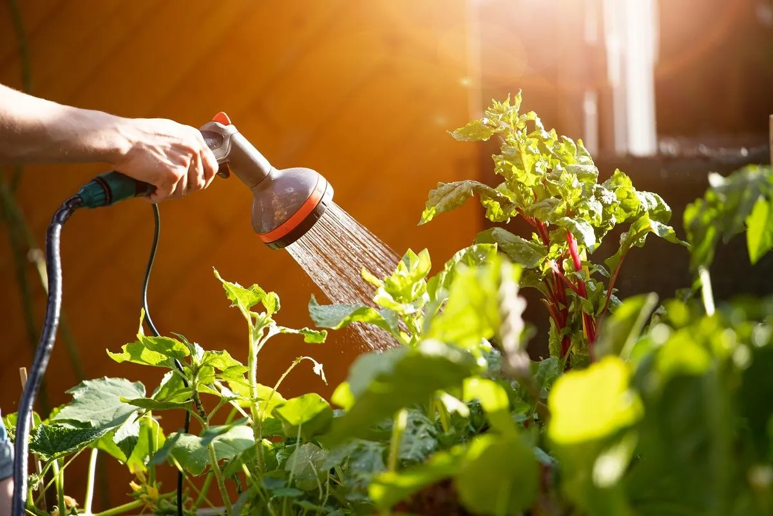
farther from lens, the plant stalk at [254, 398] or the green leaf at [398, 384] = The plant stalk.
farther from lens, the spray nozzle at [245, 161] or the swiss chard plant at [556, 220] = The spray nozzle.
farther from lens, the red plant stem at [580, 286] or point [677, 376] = The red plant stem at [580, 286].
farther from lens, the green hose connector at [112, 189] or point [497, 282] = The green hose connector at [112, 189].
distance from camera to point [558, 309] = 120.9 centimeters.
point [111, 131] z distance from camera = 122.0 centimeters.
